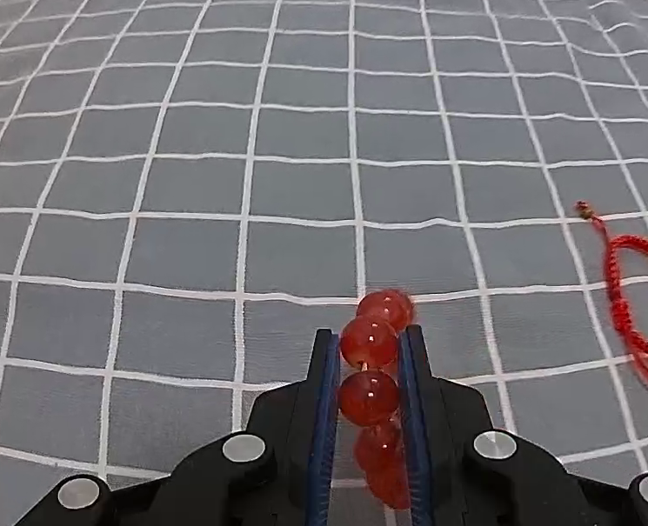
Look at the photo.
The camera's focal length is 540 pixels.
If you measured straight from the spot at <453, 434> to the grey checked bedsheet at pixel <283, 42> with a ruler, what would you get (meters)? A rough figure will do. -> Looks like 0.28 m.
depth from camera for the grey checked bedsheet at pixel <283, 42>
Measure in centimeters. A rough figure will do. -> 31 cm or so.
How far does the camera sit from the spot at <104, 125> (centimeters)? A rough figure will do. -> 26 cm from the camera.
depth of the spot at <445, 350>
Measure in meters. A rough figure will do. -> Depth: 0.20 m.
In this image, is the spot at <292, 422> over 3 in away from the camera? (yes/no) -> Yes.
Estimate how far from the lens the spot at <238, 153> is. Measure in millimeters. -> Somewhere near 255 mm.
